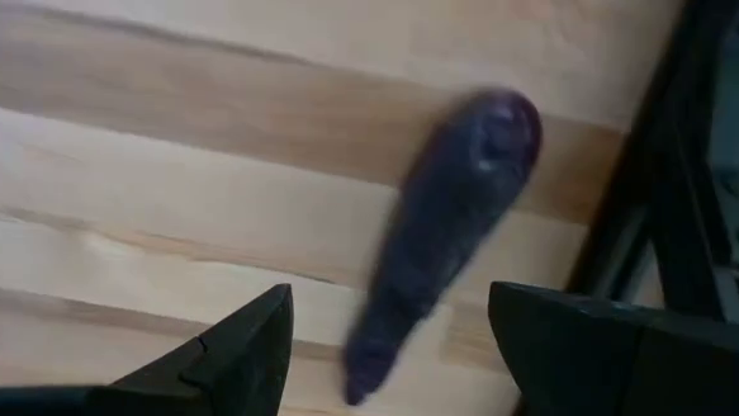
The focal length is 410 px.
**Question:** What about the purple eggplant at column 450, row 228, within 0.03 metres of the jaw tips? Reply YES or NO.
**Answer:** NO

